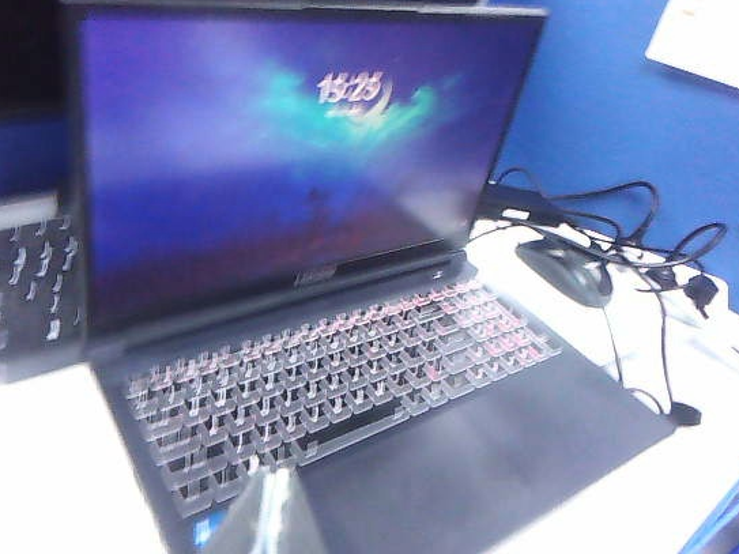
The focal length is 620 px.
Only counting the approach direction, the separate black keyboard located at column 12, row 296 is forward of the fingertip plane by 11.8 in.
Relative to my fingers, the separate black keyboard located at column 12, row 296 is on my left.
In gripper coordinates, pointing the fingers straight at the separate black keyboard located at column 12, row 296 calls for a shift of 8.8 in to the left and 7.0 in down.
